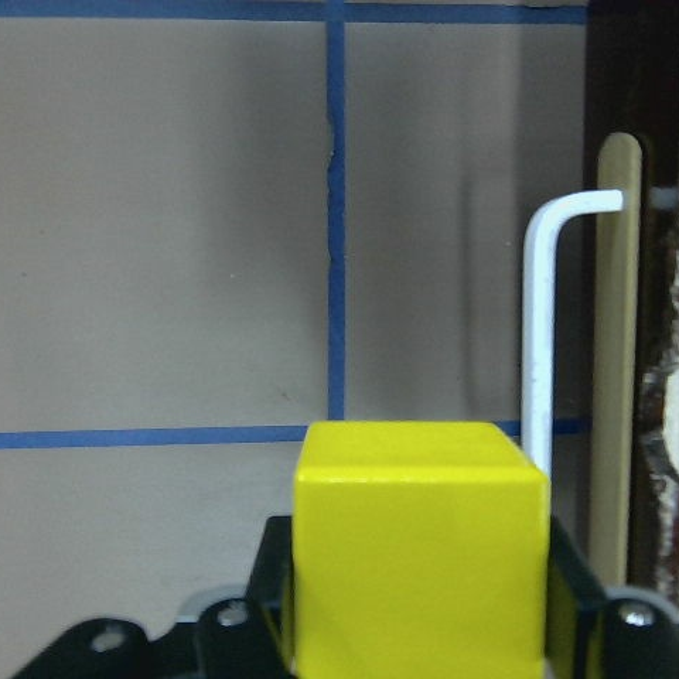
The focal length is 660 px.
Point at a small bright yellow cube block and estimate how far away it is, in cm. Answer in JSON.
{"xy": [420, 517], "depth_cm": 13.4}
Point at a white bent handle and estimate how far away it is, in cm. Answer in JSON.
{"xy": [539, 246], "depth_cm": 23.5}
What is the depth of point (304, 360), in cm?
39.3
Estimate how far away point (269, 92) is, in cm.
36.7
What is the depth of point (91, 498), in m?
0.396
